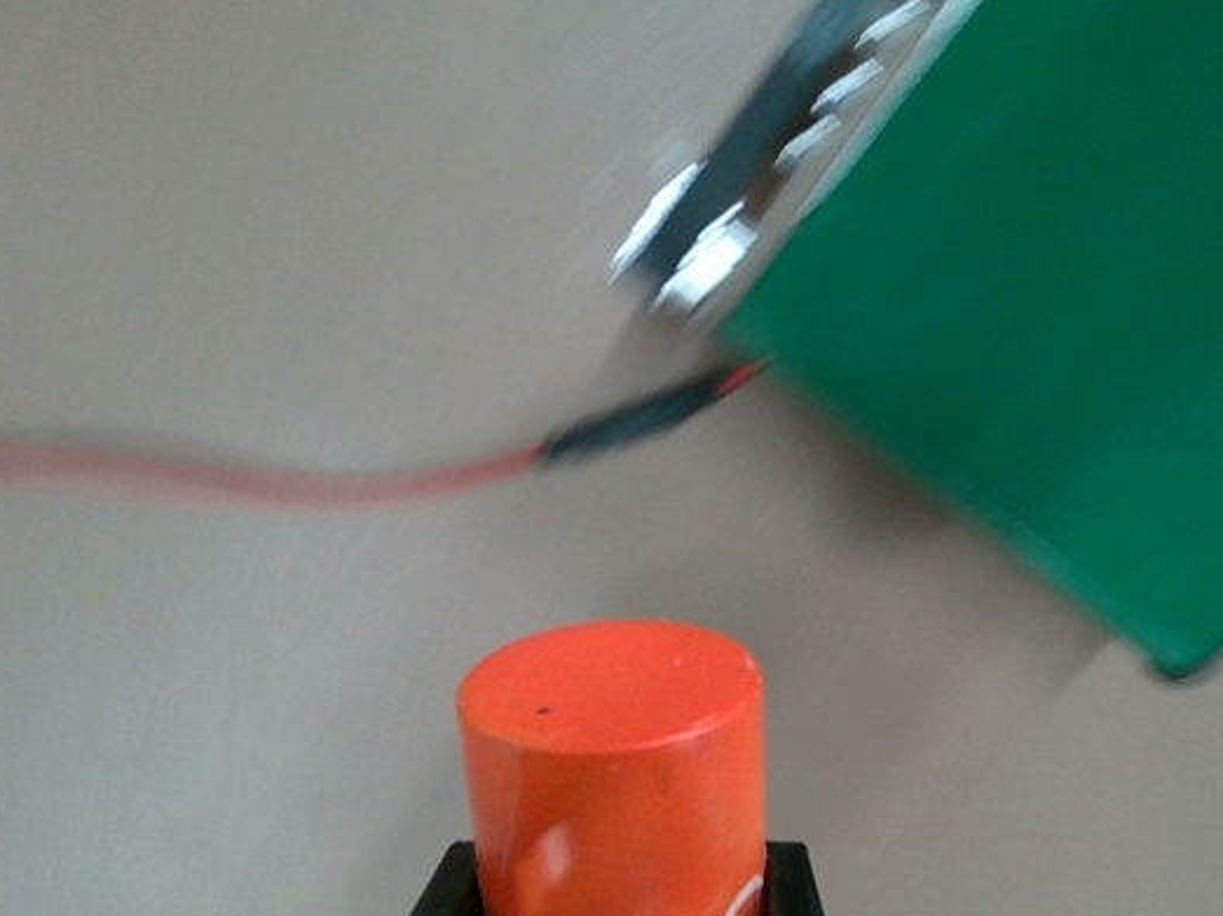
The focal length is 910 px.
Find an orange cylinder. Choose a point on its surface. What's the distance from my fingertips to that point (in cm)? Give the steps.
Where the fingertips would meet: pixel (629, 890), depth ≈ 16.4 cm
Orange cylinder: pixel (610, 734), depth ≈ 12.1 cm
Ahead = object depth - fingertip depth = 12.1 - 16.4 = -4.3 cm
Right of the fingertips ≈ 0.0 cm
Down from the fingertips ≈ -3.7 cm
Straight-line distance = √(ahead² + right² + down²) = √((-4.3)² + 0.0² + (-3.7)²) = 5.7 cm
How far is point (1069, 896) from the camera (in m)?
0.333
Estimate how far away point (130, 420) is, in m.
0.278
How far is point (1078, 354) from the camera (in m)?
0.204
